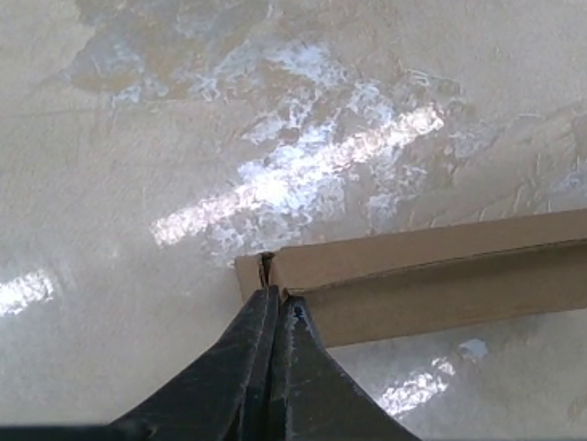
Prompt: how far is it the point at (x=206, y=21) to the point at (x=135, y=111)
(1) 2.6 centimetres
(2) 4.6 centimetres
Response: 2

Prompt: Quick one: depth of the point at (x=206, y=21)?
(1) 11.8 centimetres
(2) 51.5 centimetres
(3) 24.6 centimetres
(4) 5.6 centimetres
Response: 3

Prompt: What's the depth to the point at (x=426, y=288)?
(1) 15.7 centimetres
(2) 6.6 centimetres
(3) 10.2 centimetres
(4) 4.3 centimetres
Response: 1

Prompt: how far away is the point at (x=380, y=36) from the camera in this shot
(1) 89.4 centimetres
(2) 38.8 centimetres
(3) 25.6 centimetres
(4) 58.9 centimetres
Response: 3

Prompt: Distance of the point at (x=534, y=124) from the lens?
(1) 8.9 centimetres
(2) 15.2 centimetres
(3) 26.0 centimetres
(4) 44.6 centimetres
Response: 3

Prompt: depth of the point at (x=349, y=129)
(1) 108.0 centimetres
(2) 51.8 centimetres
(3) 24.8 centimetres
Response: 3

Prompt: Depth order question: does the point at (x=283, y=279) come after the point at (x=135, y=111) going away from the camera?
(1) Yes
(2) No
Response: 2

